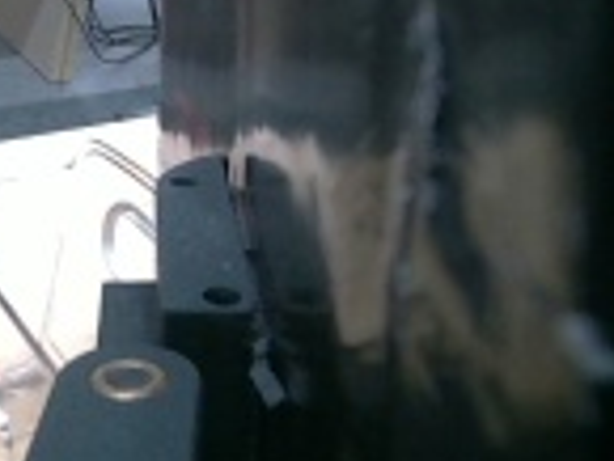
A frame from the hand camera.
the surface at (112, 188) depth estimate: 39.3cm.
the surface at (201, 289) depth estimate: 9.0cm.
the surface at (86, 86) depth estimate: 199.5cm.
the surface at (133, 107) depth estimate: 198.9cm.
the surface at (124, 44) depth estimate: 211.6cm.
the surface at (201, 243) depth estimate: 9.9cm.
